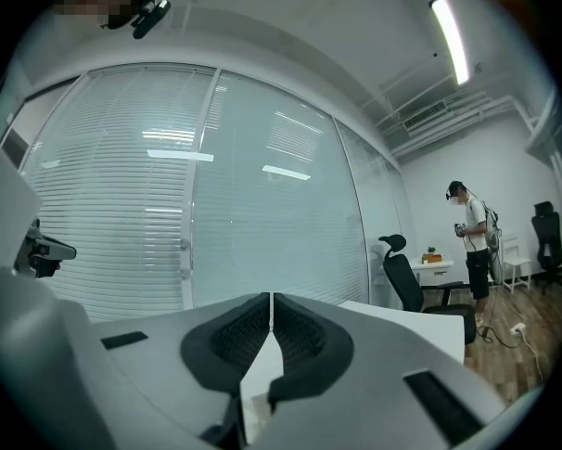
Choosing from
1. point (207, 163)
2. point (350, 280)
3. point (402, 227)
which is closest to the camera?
point (207, 163)

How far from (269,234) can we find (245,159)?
1.179 feet

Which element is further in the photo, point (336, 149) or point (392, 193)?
point (392, 193)

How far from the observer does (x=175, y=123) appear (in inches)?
18.23

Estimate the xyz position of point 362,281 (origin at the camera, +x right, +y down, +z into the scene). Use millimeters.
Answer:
(549, 382, 843)

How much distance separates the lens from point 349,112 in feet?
4.574

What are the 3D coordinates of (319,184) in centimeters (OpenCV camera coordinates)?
(22.9, -24.2, 80.1)

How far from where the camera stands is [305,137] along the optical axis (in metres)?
0.838

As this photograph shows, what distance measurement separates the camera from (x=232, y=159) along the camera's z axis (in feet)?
1.841

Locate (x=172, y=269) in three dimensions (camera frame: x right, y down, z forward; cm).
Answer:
(-37.1, 15.4, 39.4)

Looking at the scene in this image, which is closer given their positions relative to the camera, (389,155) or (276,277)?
(276,277)

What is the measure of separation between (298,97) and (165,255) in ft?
4.576

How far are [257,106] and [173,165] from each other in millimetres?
624

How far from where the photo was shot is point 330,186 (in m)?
0.846

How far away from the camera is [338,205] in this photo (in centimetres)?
85.1

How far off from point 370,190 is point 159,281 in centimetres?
153.7

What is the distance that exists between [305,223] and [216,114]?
720 mm

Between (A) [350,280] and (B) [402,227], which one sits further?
(B) [402,227]

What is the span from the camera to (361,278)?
33.12 inches

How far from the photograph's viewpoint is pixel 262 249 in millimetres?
555

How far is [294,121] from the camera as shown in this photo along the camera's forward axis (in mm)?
828

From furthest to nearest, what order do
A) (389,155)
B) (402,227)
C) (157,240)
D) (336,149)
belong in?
(389,155), (402,227), (336,149), (157,240)

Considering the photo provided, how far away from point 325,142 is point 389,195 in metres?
1.119
